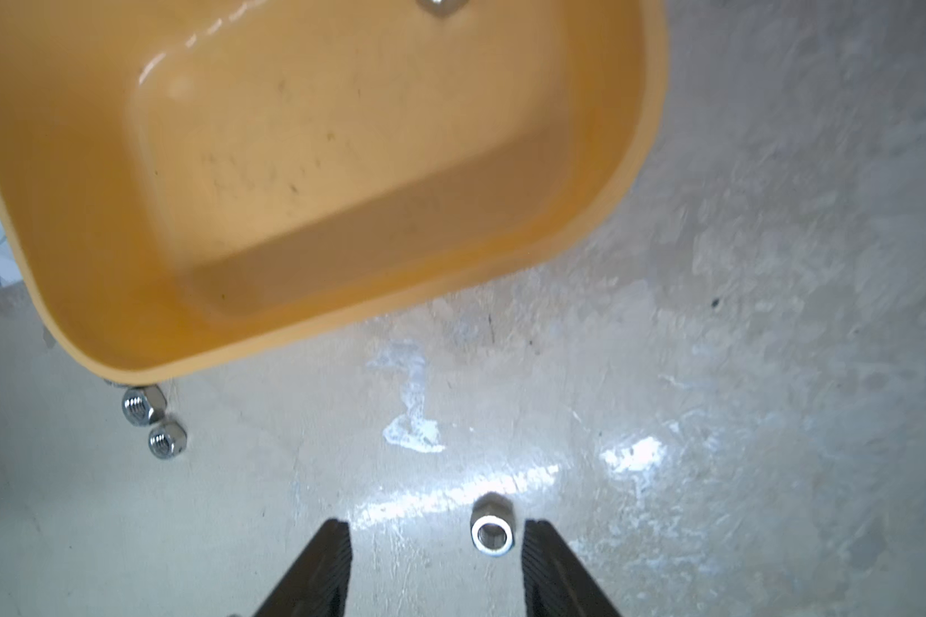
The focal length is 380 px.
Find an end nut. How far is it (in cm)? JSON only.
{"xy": [143, 400], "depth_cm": 23.3}
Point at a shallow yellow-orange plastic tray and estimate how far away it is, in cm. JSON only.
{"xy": [258, 170], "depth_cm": 19.6}
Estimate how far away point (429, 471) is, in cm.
20.7
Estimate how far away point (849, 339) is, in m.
0.158
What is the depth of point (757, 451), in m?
0.171
